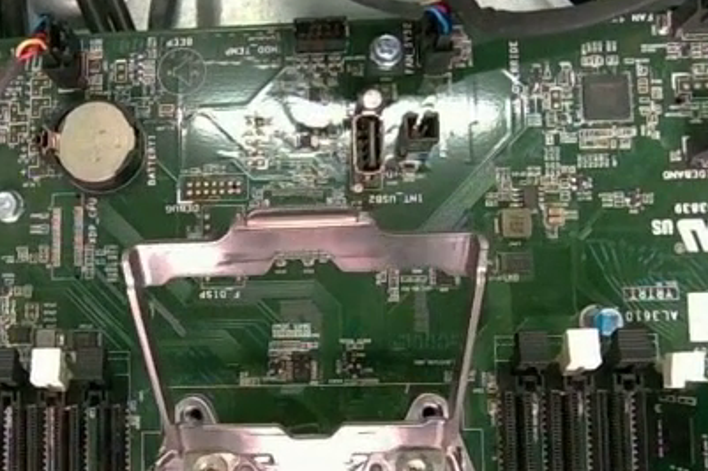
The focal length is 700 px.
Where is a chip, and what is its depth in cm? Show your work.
Location: (608, 92)
Opposite edges: (583, 97), (631, 97)
Size in the image = 631 − 583 = 48 px
Real size ≈ 1.1 cm
Depth = focal length × real size ÷ size in the image = 700 × 1.1 ÷ 48 = 16.0 cm
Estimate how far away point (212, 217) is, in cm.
17.1
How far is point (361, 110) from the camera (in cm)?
16.2
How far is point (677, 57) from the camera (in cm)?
16.5
